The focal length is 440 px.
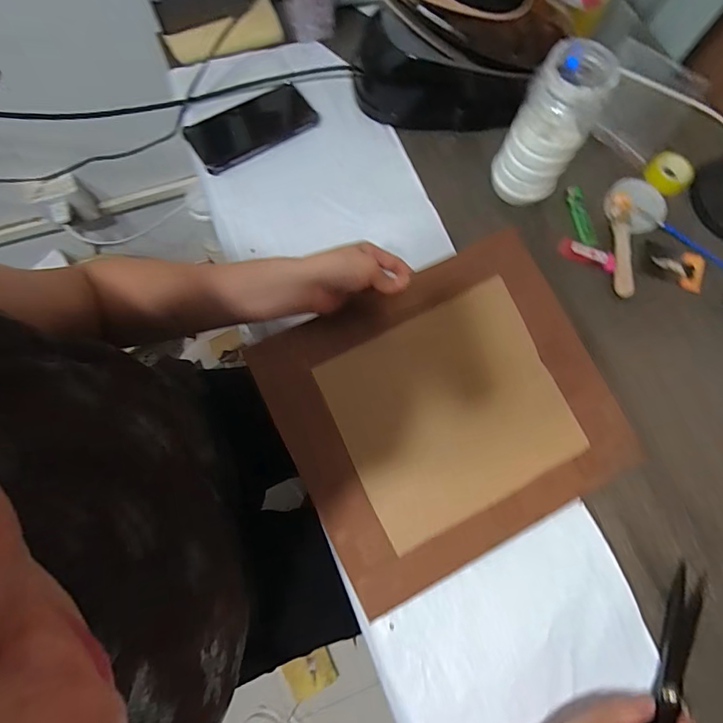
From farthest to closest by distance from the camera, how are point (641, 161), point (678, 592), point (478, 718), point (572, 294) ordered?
point (641, 161) → point (572, 294) → point (678, 592) → point (478, 718)

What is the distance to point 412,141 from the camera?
0.613 m

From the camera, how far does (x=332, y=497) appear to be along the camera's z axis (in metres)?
0.434

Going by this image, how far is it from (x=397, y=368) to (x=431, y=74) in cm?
37.9

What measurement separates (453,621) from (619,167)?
0.603 metres

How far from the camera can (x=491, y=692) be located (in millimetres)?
406

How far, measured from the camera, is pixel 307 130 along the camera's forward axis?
1.965ft

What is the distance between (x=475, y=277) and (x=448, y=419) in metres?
0.161

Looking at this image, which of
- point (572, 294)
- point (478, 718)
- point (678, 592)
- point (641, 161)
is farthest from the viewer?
point (641, 161)

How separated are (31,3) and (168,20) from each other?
179mm

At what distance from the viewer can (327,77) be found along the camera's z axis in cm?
62.3

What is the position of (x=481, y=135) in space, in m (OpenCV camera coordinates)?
(0.165, -0.313, 0.612)

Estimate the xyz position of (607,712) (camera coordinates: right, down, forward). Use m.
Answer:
(0.216, 0.309, 0.389)

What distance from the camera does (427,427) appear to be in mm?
458

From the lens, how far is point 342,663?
104.5 cm

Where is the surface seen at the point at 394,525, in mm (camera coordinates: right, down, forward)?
(33, 163, 438)

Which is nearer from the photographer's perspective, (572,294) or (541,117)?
(541,117)

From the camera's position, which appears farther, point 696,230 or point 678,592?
point 696,230

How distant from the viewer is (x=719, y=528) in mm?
466

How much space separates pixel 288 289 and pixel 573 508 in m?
0.369

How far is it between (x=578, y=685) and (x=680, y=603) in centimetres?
13.3

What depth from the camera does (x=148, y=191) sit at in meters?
0.909
